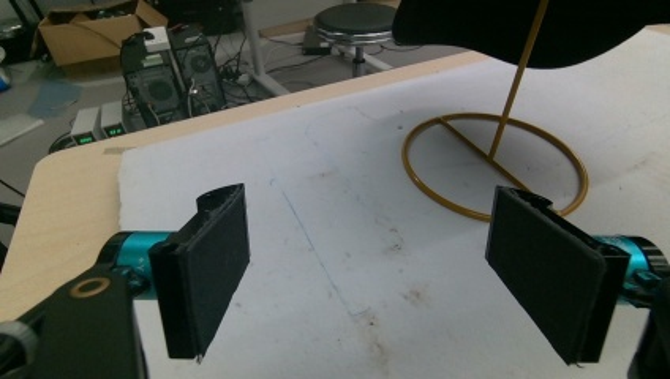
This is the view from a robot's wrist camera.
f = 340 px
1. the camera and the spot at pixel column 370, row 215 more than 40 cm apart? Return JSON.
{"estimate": false}
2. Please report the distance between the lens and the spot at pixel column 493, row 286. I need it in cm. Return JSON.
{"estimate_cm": 22.5}
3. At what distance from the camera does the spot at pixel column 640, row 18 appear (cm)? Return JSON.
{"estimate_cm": 22.7}
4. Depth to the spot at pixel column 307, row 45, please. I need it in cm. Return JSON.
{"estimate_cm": 223.2}
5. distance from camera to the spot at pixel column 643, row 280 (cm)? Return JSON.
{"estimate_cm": 6.7}
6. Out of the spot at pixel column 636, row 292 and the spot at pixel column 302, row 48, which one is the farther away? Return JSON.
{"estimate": "spot at pixel column 302, row 48"}
